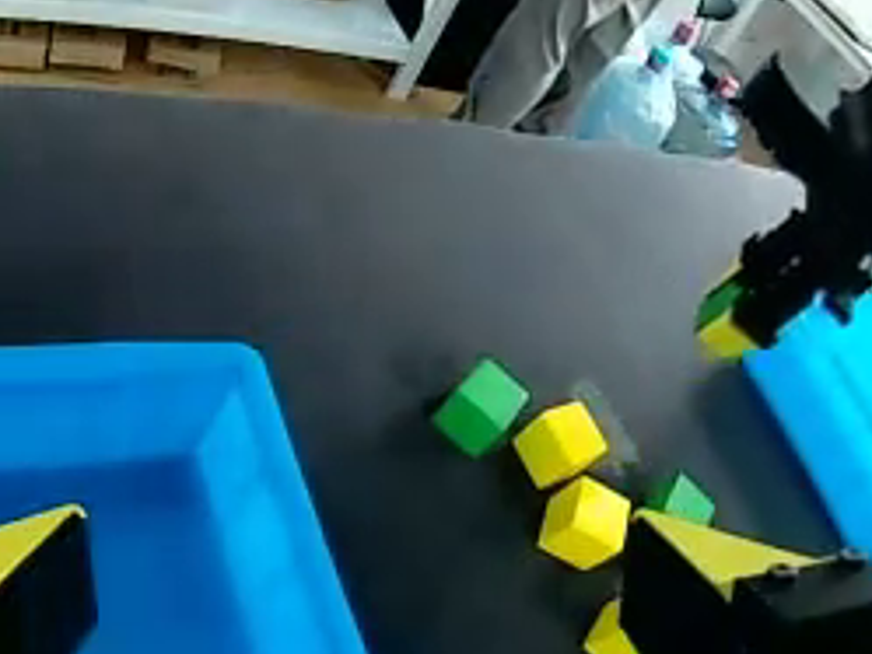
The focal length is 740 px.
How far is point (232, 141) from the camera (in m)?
0.431
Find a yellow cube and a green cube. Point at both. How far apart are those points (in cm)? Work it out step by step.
Yellow cube: pixel (558, 445), depth ≈ 33.9 cm
Green cube: pixel (488, 396), depth ≈ 34.2 cm
Difference across the image ≈ 4.3 cm
Depth difference = 34.2 − 33.9 = 0.3 cm
Straight-line distance = √(difference across the image² + depth difference²) = √(4.3² + 0.3²) = 4.3 cm
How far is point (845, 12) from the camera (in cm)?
235.7
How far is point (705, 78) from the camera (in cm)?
191.8
